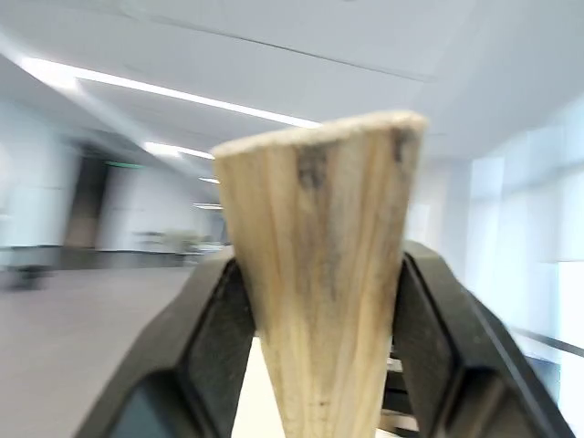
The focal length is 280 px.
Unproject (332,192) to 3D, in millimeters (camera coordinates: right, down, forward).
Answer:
(6, -9, 61)

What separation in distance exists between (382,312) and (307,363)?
2.7 centimetres

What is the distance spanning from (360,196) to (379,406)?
8.0 cm

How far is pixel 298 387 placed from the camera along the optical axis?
0.087 m

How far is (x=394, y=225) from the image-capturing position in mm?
66

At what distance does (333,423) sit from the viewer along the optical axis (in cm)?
9.2

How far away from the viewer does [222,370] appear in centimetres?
6.6

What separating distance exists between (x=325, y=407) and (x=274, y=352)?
25mm

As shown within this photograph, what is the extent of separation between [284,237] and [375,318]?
0.035 m

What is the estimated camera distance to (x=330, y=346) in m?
0.077

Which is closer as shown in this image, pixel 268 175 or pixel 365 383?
pixel 268 175

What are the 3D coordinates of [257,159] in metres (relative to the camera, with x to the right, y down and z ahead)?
(-0.011, -0.017, 0.062)

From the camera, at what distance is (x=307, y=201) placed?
62 mm

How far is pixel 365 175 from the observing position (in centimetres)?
6.1

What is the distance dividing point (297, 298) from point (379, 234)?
0.027 meters

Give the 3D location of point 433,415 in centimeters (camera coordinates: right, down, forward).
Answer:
(2.7, 4.0, 6.0)

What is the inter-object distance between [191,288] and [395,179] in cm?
5.5

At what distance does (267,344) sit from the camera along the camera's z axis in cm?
8.4

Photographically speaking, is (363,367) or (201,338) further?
(363,367)

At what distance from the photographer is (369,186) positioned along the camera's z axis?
0.062 meters

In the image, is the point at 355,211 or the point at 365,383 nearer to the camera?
the point at 355,211
